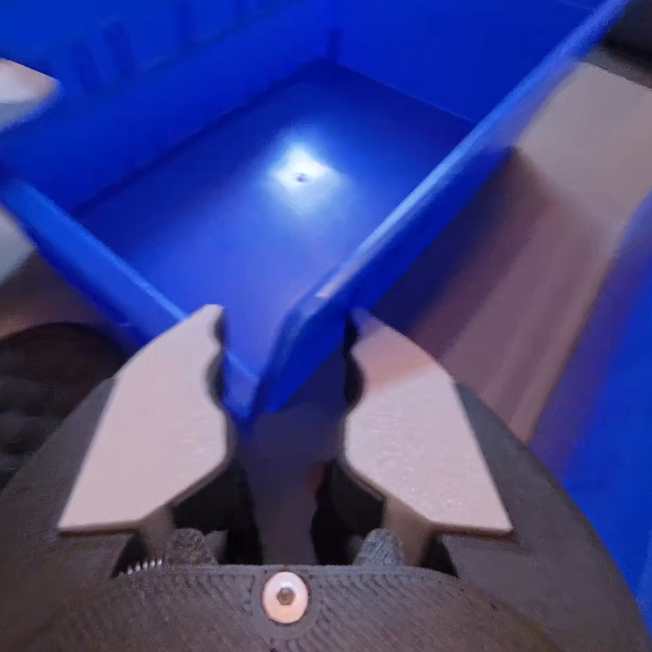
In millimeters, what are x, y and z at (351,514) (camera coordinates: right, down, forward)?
(4, 36, 74)

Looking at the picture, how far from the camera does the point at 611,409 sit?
4.09 inches

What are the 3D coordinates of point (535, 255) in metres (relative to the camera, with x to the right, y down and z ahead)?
(0.120, -0.041, 0.240)

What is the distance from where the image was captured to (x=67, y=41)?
0.184m

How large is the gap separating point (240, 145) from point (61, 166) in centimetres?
11.6

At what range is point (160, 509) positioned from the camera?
6.1cm

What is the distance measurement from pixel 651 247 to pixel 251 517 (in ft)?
0.707

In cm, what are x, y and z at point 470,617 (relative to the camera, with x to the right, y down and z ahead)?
(1.8, 3.7, 5.0)

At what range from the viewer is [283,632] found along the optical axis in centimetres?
4.6

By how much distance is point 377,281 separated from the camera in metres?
0.156

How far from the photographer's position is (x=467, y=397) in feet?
0.305

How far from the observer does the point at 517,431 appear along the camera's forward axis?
0.603 ft

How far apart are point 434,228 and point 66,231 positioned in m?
0.173

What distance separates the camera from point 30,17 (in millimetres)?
168

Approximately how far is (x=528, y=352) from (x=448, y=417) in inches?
5.56

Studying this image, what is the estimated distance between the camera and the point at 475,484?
7.2cm
